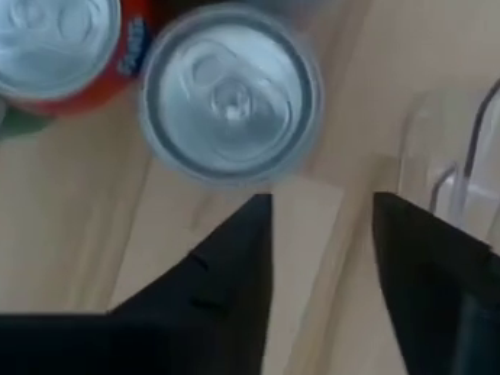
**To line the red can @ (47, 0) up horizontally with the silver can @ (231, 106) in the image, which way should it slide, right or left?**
right

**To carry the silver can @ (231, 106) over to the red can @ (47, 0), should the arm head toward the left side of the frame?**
yes

